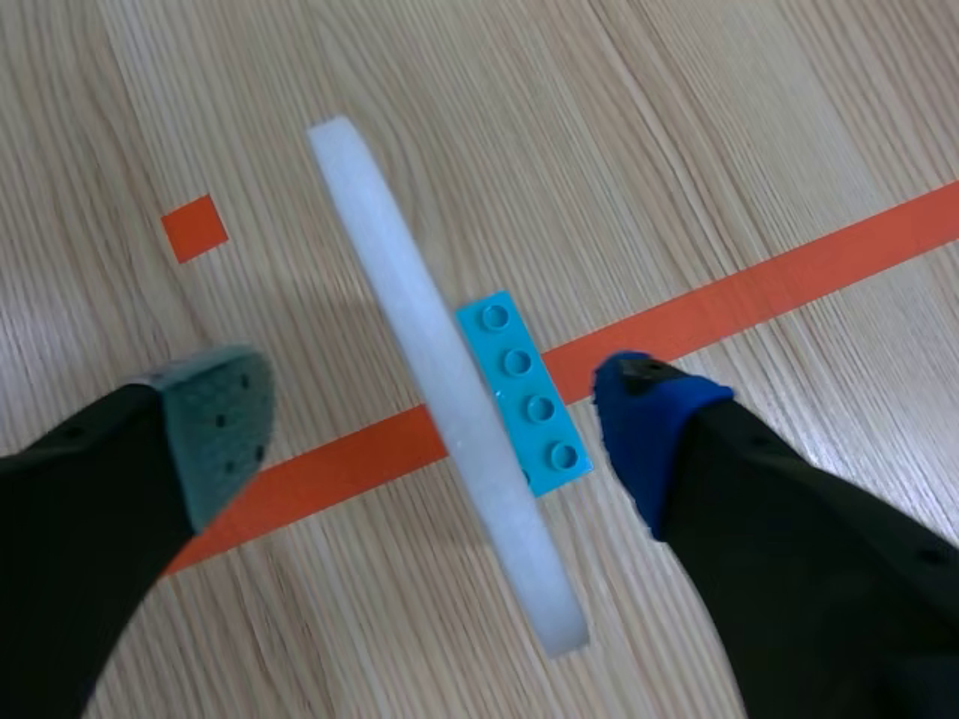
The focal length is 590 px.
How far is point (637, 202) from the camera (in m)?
0.221
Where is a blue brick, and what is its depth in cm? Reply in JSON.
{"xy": [525, 406], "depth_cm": 19.9}
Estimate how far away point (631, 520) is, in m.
0.202
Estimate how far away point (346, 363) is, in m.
0.211
